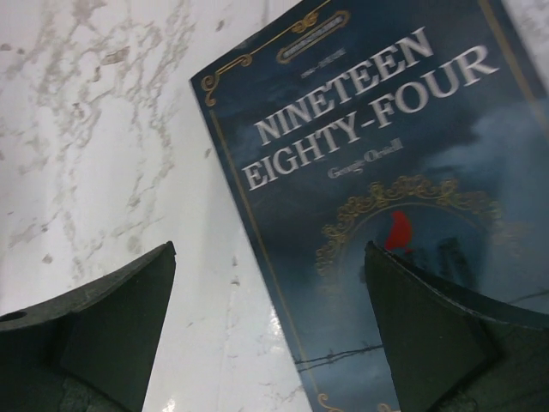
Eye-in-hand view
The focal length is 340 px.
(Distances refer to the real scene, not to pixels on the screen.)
Q1. What's the spatial distance between the spot at pixel [14, 194] and the spot at pixel [180, 75]?
A1. 18.9 cm

Q2. Along the viewing direction, how far away is the spot at pixel [430, 240]?
A2. 14.9 cm

Q3. What distance is there between the spot at pixel [494, 53] and the spot at pixel [280, 259]?
A3. 13.0 cm

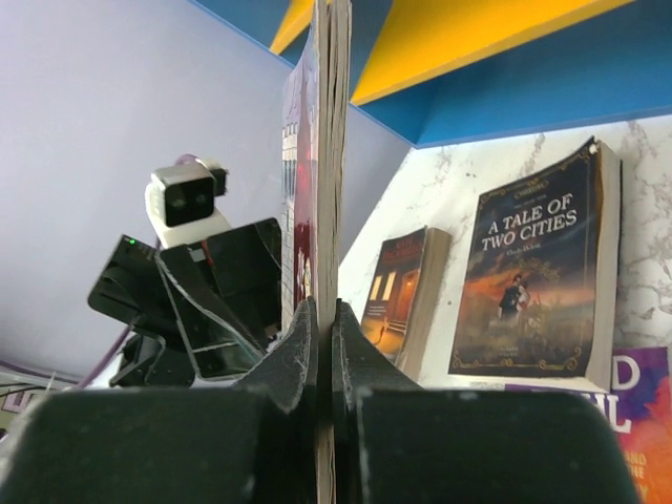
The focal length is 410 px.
Q4. What's the spatial distance between the spot at pixel [267, 106] and the spot at pixel [647, 310]?
A4. 56.4 cm

Q5. Along the viewing direction, how far away is the spot at pixel [225, 38]?
A5. 60.2 cm

Q6. What distance is there between the spot at pixel [231, 98] and the spot at pixel [271, 391]?
A6. 64.1 cm

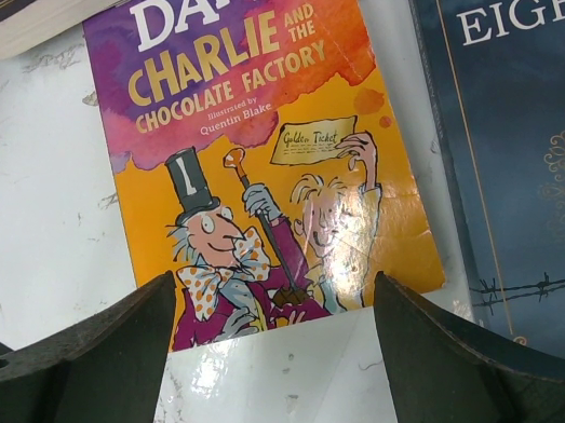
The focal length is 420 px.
Q7. What's the spatial distance between the spot at pixel [241, 273] and the spot at pixel [484, 131]?
A7. 11.1 cm

Q8. Along the viewing direction, how far away is the spot at pixel [59, 301]?
A8. 21.7 cm

Q9. What distance is there between the spot at pixel [59, 301] and the spot at pixel [157, 60]?
A9. 13.2 cm

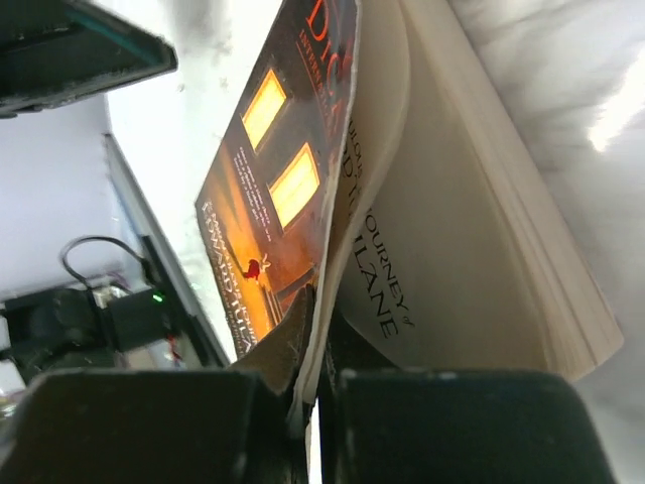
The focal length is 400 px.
Q10. What's the spatial distance between the spot at pixel [455, 463] and the spot at pixel [498, 322]?
A10. 7.1 cm

Q11. Along the viewing direction, how far away is the spot at pixel [557, 50]?
A11. 8.0 cm

Q12. What distance is there between the spot at pixel [259, 286] and the spot at pixel [620, 320]?
A12. 14.3 cm

